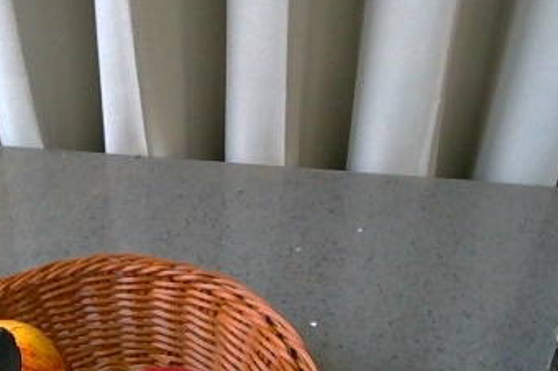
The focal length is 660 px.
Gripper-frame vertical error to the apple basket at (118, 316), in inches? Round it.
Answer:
down by 8 inches
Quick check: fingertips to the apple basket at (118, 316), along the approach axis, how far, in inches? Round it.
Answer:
10 inches
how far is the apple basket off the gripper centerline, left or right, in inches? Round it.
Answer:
left by 3 inches
